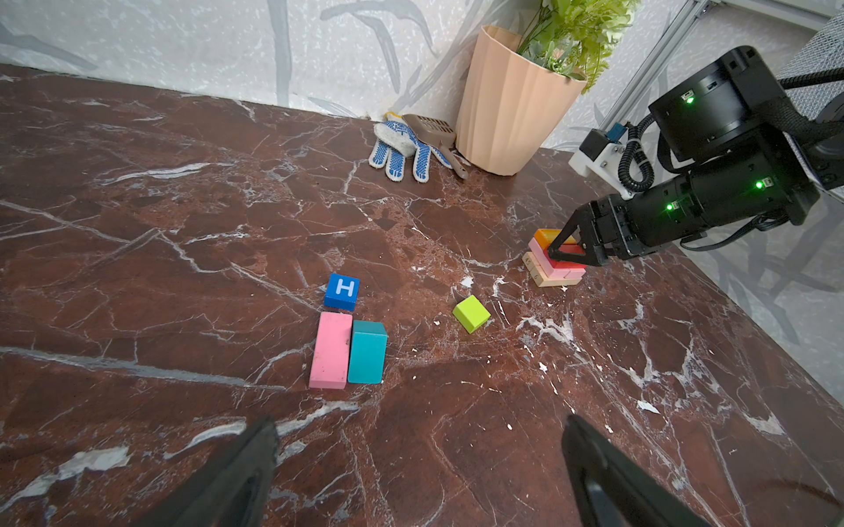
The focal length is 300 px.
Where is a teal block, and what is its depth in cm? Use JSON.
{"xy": [365, 352], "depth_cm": 26.0}
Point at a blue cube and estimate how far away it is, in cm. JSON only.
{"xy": [341, 290], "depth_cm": 29.6}
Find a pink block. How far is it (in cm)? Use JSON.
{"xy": [330, 350], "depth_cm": 25.7}
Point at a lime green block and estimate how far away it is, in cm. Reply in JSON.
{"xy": [471, 312], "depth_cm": 33.0}
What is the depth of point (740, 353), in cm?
46.3
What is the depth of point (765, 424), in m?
0.383
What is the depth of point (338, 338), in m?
0.265
